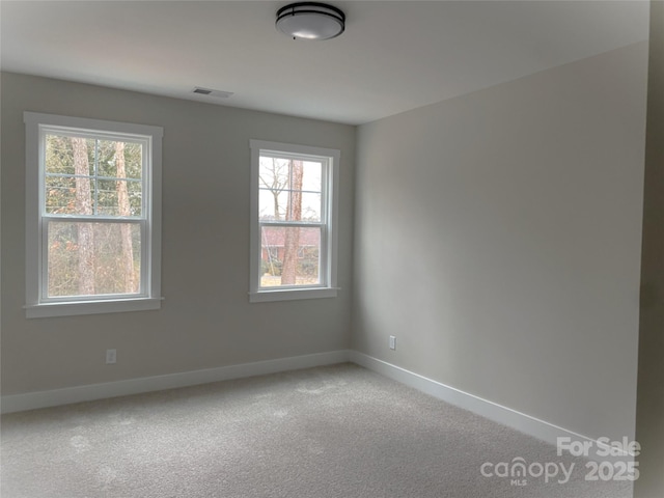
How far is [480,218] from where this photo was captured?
386 cm

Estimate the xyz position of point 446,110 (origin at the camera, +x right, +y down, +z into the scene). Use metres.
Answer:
(0.98, -1.18, 4.13)

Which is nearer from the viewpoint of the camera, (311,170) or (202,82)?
(202,82)

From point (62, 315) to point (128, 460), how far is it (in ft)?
4.76

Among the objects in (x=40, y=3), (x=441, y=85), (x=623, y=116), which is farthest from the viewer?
(x=441, y=85)

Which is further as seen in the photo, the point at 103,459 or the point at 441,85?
the point at 441,85

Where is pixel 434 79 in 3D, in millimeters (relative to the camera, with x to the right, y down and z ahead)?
(750, -1244, 3564)

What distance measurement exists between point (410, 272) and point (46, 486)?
10.4ft

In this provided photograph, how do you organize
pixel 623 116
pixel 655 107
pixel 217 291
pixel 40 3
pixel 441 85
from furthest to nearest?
pixel 217 291 → pixel 441 85 → pixel 623 116 → pixel 40 3 → pixel 655 107

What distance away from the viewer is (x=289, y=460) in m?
3.00

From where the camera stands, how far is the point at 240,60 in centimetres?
322

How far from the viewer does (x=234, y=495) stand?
102 inches

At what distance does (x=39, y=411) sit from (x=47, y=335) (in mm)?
567

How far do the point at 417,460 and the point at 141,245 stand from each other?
2.82 m

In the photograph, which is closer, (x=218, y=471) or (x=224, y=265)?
(x=218, y=471)

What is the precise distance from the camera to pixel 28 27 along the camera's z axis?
2748 millimetres

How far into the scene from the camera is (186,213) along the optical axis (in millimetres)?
4340

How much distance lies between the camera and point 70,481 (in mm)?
2689

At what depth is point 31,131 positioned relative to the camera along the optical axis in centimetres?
366

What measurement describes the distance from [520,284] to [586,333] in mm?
572

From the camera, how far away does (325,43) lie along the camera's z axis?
2889mm

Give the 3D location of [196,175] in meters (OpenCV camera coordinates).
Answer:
(-1.22, -0.66, 4.38)

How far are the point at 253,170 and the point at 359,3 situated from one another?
8.26ft
